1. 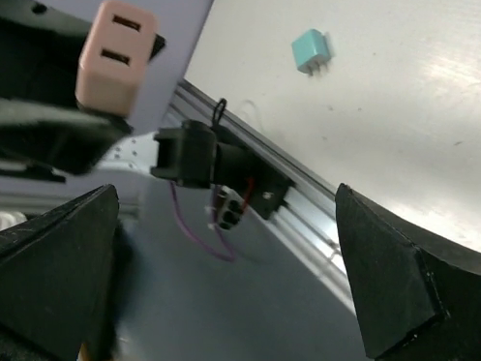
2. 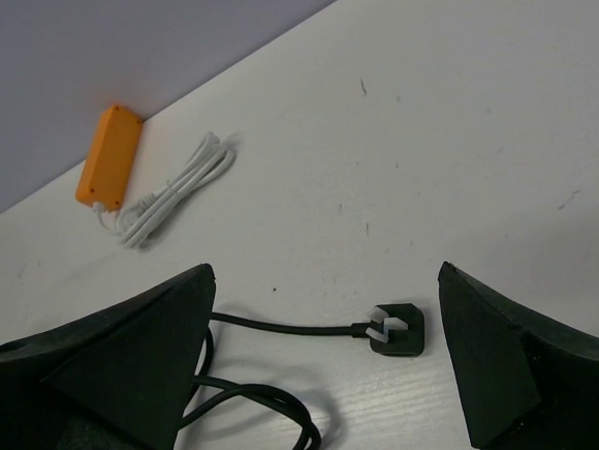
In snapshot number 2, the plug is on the right.
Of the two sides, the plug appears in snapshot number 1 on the left.
